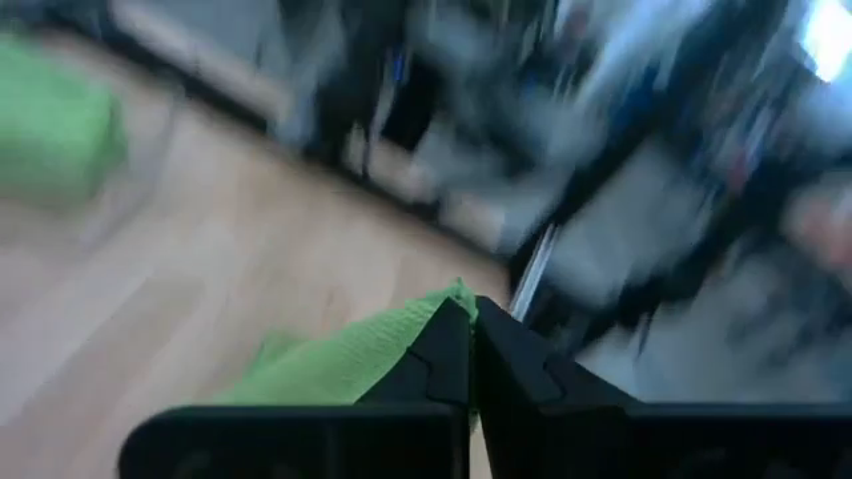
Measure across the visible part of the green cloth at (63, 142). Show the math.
Real size ≈ 12.2 cm
Edges: (63, 68), (63, 202)
Size in pixels = 202 - 68 = 134 px
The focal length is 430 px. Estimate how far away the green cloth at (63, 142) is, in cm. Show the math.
Distance = focal length × real size / size in pixels = 430 × 12.2 / 134 = 39.1 cm
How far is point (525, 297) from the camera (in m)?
0.661
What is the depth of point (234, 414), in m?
0.035
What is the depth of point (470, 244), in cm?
71.6
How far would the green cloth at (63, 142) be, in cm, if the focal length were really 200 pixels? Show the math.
Distance = focal length × real size / size in pixels = 200 × 12.2 / 134 = 18.2 cm
